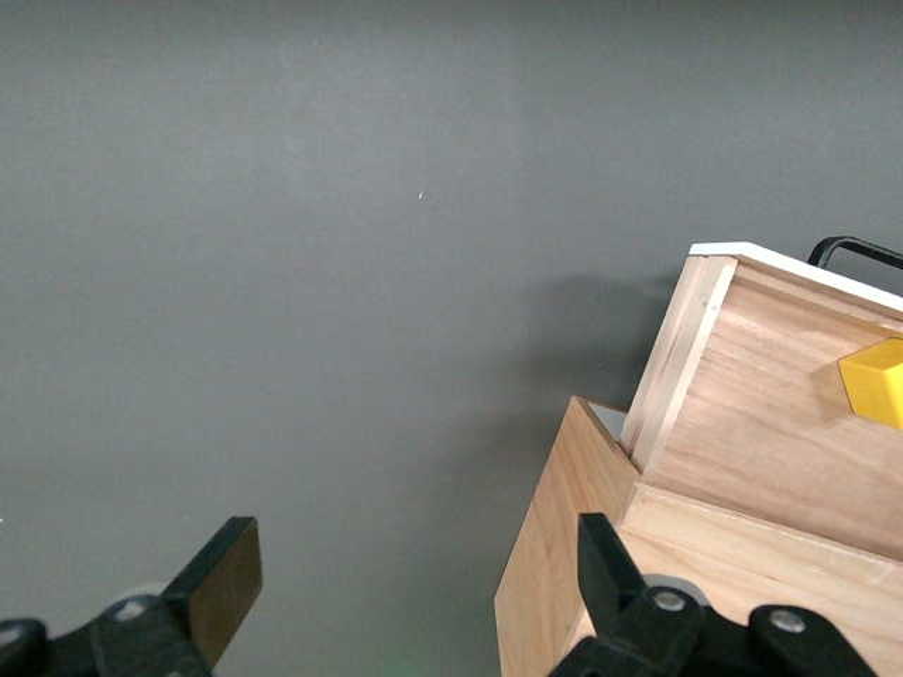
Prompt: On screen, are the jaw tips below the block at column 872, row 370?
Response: Yes.

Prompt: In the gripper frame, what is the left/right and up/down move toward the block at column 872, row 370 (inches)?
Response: The move is 12.5 in right and 0.9 in up.

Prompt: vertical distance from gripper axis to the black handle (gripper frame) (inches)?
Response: Estimate: 4.5 in up.

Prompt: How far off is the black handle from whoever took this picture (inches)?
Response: The camera is 15.5 in from the black handle.

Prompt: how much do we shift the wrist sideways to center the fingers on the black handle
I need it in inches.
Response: 11.0 in right or so.

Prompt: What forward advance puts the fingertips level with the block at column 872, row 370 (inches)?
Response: 9.4 in from the fingertips.

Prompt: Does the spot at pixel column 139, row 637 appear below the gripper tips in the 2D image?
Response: Yes.

